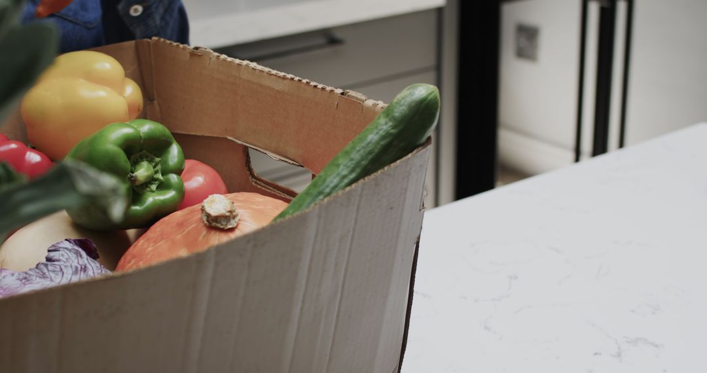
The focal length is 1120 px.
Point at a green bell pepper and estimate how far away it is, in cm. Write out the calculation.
Location: (134, 171)
Edges: (117, 228), (148, 121)
Span in the image = √((148 - 117)² + (228 - 121)²) = 111 px
True span ≈ 9.4 cm
Distance from the camera = focal length · true span / span in the image = 1120 · 9.4 / 111 = 94.8 cm
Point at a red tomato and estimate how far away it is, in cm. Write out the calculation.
Location: (200, 183)
Edges: (180, 209), (211, 167)
Span in the image = √((211 - 180)² + (209 - 167)²) = 52 px
True span ≈ 4.6 cm
Distance from the camera = focal length · true span / span in the image = 1120 · 4.6 / 52 = 99.1 cm
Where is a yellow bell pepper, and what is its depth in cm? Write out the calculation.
Location: (78, 100)
Edges: (27, 130), (124, 74)
Span in the image = √((124 - 27)² + (130 - 74)²) = 112 px
True span ≈ 9.9 cm
Distance from the camera = focal length · true span / span in the image = 1120 · 9.9 / 112 = 99.0 cm
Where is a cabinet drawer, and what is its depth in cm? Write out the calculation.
Location: (351, 50)
Edges: (217, 50), (435, 42)
Span in the image = √((435 - 217)² + (50 - 42)²) = 218 px
True span ≈ 46.5 cm
Distance from the camera = focal length · true span / span in the image = 1120 · 46.5 / 218 = 238.9 cm
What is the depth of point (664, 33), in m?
2.45
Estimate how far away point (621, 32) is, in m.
2.54
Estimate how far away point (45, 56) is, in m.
0.56
